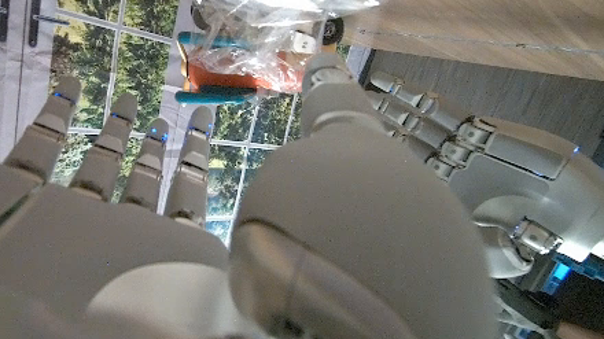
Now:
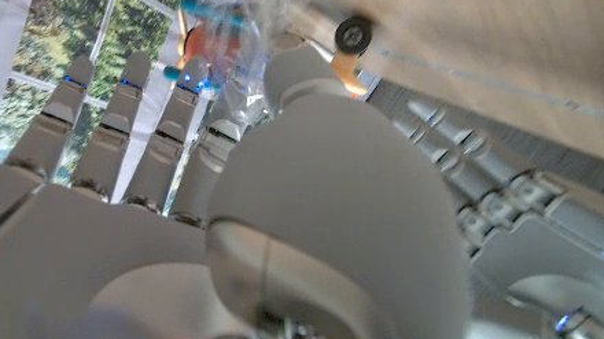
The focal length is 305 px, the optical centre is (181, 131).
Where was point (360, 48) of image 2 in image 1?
[335, 38]
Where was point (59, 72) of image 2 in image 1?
[83, 115]
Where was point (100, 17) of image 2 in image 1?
[109, 60]
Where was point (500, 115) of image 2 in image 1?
[478, 60]
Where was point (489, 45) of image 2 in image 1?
[436, 17]
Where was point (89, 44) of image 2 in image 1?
[104, 85]
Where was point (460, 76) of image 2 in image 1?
[429, 38]
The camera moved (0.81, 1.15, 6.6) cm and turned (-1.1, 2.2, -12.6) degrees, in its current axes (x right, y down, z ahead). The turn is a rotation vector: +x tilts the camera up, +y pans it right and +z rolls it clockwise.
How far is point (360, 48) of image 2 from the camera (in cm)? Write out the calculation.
Match in image 1: (335, 38)
Lens distortion: small, but non-square pixels can throw off triangulation
Estimated depth ≈ 36.4 cm
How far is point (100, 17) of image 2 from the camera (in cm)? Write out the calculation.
Match in image 1: (109, 60)
Lens distortion: small, but non-square pixels can throw off triangulation
Estimated depth ≈ 52.9 cm
